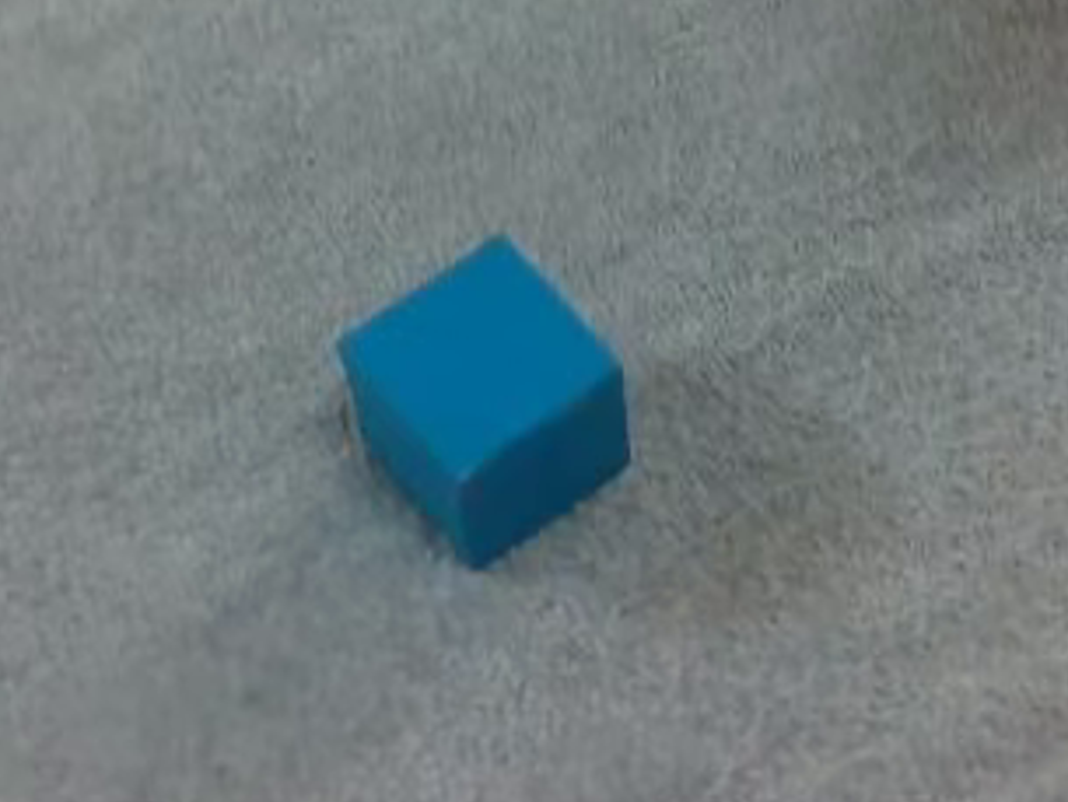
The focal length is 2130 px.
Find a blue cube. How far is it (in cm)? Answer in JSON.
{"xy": [491, 408], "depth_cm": 35.3}
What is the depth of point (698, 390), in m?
0.39
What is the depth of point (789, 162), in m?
0.42
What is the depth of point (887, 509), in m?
0.38
